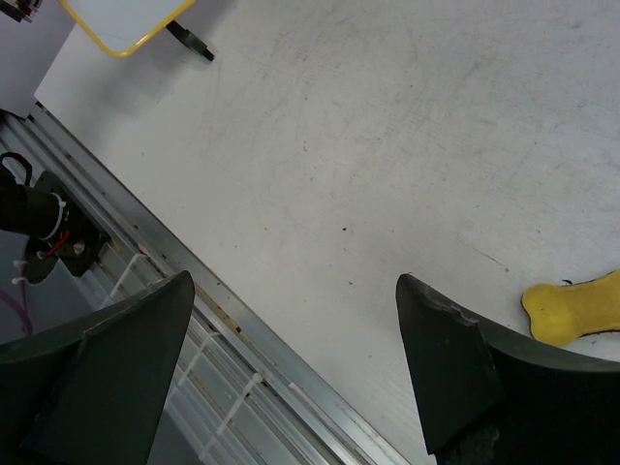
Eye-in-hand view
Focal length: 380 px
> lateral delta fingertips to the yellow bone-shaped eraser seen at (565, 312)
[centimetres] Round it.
17 centimetres right
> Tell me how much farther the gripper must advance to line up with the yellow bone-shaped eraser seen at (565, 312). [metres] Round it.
0.03 metres
